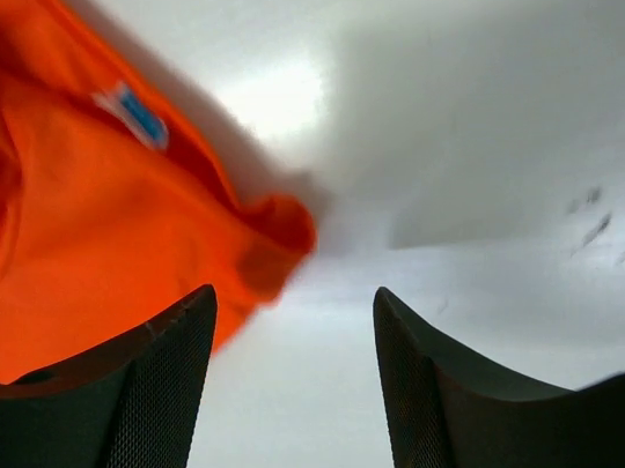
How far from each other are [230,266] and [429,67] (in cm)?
9.9

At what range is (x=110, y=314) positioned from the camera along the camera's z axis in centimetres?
20.4

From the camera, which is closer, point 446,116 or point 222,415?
point 446,116

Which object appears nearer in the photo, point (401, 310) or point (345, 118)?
point (401, 310)

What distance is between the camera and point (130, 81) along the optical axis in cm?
15.7

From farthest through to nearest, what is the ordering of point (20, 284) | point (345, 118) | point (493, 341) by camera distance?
point (20, 284)
point (493, 341)
point (345, 118)

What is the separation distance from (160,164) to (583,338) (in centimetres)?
16.4

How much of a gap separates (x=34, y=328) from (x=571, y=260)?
0.238m

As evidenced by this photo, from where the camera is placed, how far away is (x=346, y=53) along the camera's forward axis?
0.457 feet

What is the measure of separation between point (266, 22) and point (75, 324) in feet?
0.536

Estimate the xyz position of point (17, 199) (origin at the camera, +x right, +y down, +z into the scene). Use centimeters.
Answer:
(-11.8, -1.4, 18.0)

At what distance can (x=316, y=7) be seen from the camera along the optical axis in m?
0.136

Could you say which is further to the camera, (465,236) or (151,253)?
(151,253)

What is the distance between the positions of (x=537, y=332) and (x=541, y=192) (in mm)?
54

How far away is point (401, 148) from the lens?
0.483ft

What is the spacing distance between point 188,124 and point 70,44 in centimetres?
5.0

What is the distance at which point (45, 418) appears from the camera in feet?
0.180

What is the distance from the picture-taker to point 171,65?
15.6 cm

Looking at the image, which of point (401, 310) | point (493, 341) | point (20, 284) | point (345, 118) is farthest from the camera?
point (20, 284)

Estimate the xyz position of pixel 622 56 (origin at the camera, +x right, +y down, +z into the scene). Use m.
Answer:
(0.083, -0.048, 0.122)

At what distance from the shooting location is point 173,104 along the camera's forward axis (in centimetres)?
16.2

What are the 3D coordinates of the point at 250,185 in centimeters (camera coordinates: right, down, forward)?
(-2.3, -1.8, 16.8)

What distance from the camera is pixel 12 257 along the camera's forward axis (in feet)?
0.644
